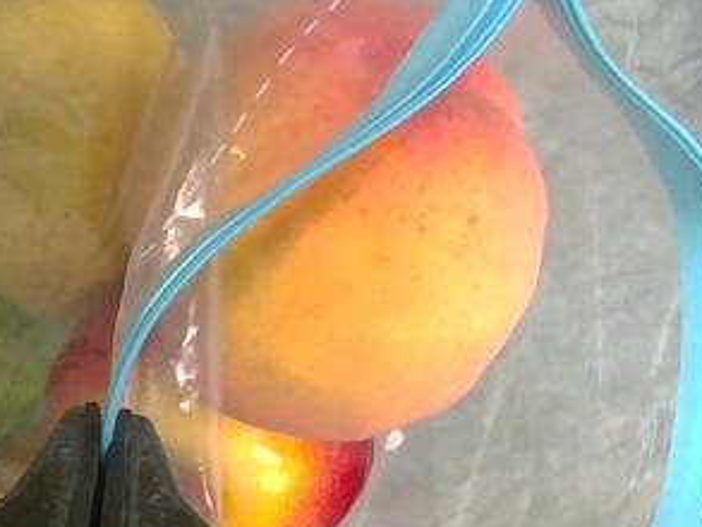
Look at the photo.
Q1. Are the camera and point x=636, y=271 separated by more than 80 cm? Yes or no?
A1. No

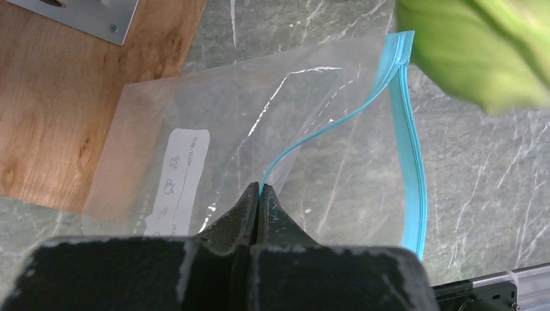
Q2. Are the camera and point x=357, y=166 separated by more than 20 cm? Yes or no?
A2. Yes

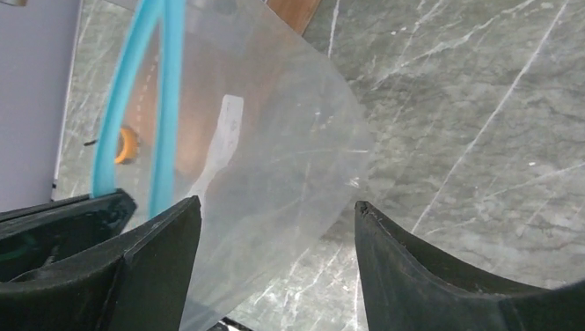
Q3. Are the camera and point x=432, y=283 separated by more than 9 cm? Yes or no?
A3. No

